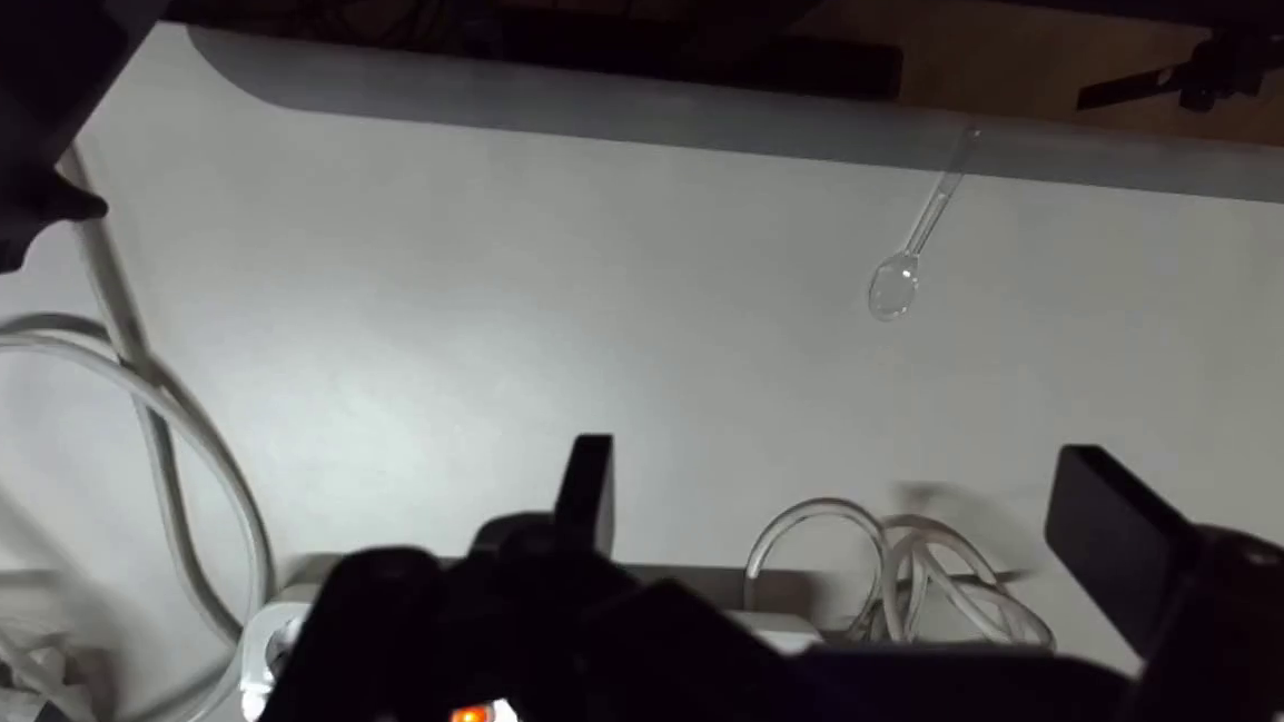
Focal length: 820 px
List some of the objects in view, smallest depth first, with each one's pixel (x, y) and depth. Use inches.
- white cable: [124, 332]; 15.9 in
- clear plastic spoon: [894, 285]; 18.4 in
- white cable: [987, 603]; 20.9 in

